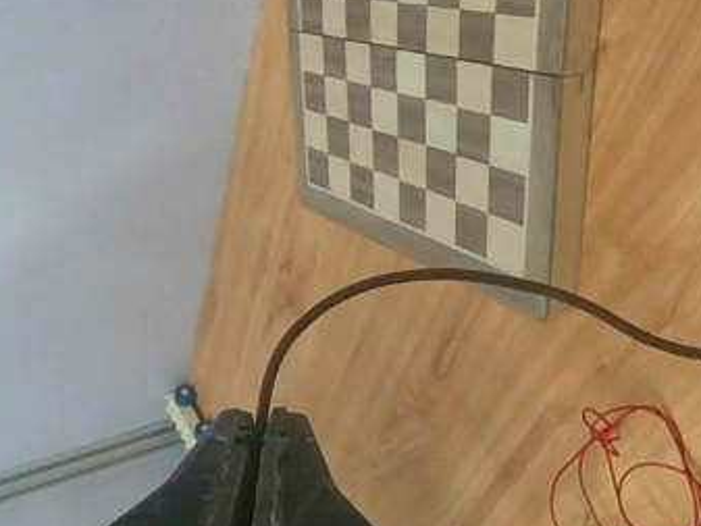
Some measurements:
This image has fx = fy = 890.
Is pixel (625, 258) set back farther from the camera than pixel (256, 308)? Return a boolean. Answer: False
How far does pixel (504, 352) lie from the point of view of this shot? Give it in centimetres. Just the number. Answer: 60.9
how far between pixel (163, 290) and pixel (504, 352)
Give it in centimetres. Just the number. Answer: 52.2
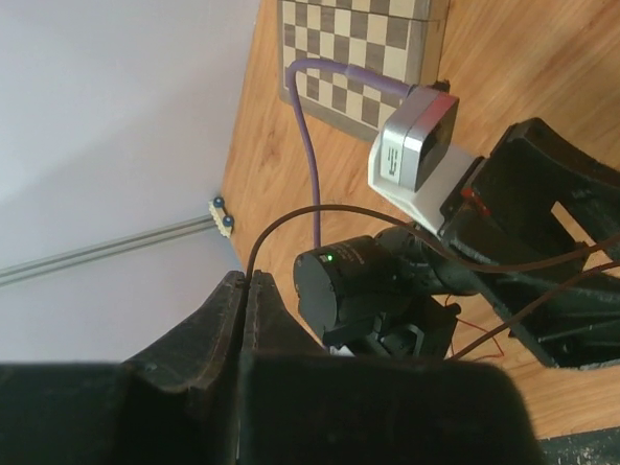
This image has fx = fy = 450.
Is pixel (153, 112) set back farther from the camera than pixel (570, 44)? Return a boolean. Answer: True
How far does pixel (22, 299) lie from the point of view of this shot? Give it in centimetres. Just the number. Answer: 100.1
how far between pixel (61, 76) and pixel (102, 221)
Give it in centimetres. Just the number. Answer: 43.8
